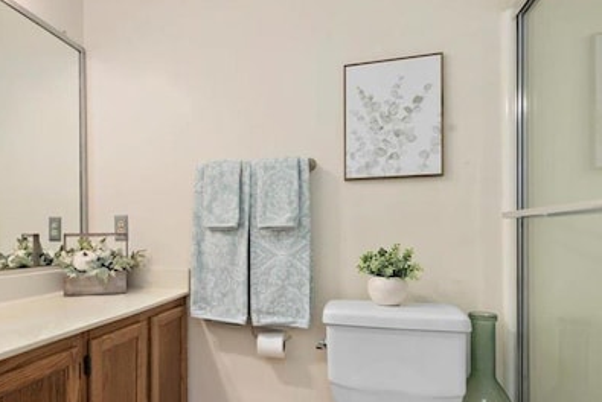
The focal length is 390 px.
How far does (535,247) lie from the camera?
1.56 meters

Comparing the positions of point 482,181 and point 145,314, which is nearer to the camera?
point 145,314

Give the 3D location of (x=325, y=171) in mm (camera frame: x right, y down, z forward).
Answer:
(85, -118, 1723)

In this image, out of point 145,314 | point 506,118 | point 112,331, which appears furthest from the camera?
point 506,118

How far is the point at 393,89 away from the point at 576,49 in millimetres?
558

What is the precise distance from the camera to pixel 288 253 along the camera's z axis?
5.30 ft

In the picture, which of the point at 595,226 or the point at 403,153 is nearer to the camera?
the point at 595,226

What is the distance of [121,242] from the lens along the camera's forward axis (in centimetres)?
183

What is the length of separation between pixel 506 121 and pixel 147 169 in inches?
60.5

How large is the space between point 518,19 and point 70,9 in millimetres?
1994

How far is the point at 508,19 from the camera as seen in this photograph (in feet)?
5.52

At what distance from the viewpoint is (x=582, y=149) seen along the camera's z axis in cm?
138

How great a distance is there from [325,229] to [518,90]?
0.88m

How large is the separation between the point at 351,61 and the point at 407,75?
236 mm

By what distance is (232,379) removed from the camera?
1689mm

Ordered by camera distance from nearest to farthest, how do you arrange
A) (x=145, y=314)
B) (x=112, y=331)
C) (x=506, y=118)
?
(x=112, y=331) → (x=145, y=314) → (x=506, y=118)

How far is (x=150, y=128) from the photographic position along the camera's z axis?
6.10 feet

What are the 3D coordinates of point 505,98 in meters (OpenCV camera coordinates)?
(0.74, -0.37, 1.67)

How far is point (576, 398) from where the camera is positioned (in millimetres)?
1308

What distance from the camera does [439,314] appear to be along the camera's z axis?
1.38 m

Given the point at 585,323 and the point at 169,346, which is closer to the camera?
the point at 585,323

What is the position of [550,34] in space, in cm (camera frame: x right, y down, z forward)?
(83, -56, 156)

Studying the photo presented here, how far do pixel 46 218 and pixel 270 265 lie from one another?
108 cm
